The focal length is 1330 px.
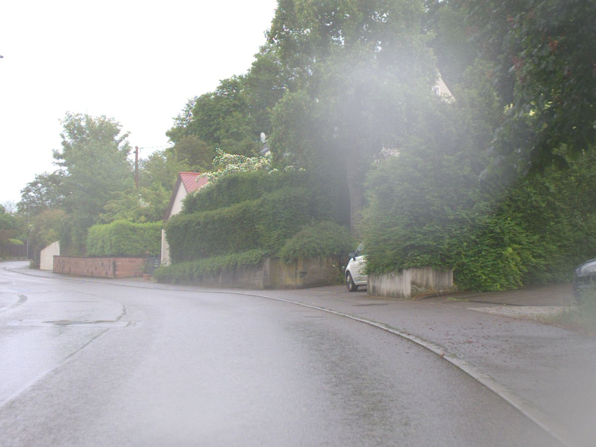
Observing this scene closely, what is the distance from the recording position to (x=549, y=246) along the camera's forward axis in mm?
31220

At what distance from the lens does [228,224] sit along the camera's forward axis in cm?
5572

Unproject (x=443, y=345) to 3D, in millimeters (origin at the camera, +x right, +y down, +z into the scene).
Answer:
(1638, 1359, 14981)

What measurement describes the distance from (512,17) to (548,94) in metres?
3.15

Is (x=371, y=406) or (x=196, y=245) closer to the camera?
(x=371, y=406)

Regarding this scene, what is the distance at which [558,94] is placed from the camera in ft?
44.6

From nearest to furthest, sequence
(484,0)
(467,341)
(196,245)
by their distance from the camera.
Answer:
(467,341)
(484,0)
(196,245)

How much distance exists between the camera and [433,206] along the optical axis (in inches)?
1180

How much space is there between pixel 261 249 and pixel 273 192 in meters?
5.17

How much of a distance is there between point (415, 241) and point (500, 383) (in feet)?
61.1

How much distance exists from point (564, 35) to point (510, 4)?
2940 millimetres

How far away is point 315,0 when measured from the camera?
46974mm

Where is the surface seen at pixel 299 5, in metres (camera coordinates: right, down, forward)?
(0.04, -8.08, 49.70)

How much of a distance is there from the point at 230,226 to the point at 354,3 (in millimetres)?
12980

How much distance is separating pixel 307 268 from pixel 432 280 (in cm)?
1638

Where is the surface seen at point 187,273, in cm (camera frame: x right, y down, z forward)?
(-513, 229, 6211)

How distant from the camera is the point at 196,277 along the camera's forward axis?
60.8m

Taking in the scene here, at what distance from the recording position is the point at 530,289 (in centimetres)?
2950

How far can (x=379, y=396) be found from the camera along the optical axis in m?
10.8

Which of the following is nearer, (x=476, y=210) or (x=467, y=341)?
(x=467, y=341)

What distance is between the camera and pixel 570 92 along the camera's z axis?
15.4 m

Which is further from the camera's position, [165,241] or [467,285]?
[165,241]

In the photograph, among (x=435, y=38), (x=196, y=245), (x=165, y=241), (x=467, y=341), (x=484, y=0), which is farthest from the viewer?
(x=165, y=241)
